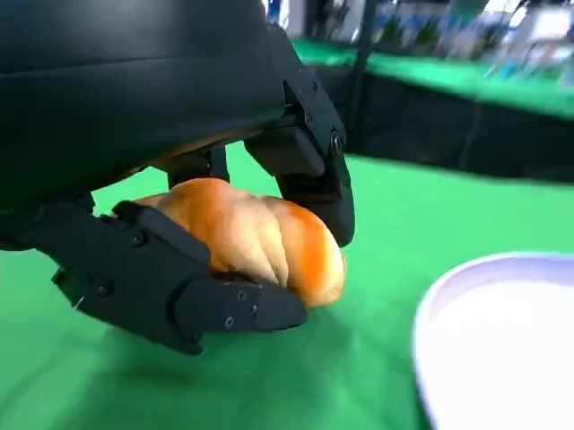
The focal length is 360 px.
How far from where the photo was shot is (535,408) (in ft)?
0.469

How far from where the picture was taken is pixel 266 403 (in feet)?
0.462

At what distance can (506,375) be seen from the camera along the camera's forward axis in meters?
0.156

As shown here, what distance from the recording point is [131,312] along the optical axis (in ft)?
0.286

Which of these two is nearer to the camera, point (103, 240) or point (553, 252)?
point (103, 240)

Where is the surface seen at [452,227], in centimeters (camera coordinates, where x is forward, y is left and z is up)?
(30.3, -13.8, -0.9)

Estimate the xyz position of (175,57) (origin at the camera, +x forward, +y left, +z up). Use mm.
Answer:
(67, 22, 30)

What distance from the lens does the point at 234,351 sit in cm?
16.4

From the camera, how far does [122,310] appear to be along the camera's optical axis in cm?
8.5

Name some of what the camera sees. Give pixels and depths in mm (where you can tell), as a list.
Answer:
- lilac plate (448, 313): 178 mm
- orange-and-cream bread roll (256, 236)

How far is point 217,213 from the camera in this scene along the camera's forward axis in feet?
0.412

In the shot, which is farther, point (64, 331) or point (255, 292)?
point (64, 331)

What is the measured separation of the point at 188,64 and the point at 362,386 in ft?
0.464

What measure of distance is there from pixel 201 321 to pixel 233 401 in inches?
2.35

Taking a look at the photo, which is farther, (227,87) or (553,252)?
(553,252)

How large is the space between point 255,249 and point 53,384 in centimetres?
10.2

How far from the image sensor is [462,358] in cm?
15.9

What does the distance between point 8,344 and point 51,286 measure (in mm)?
44
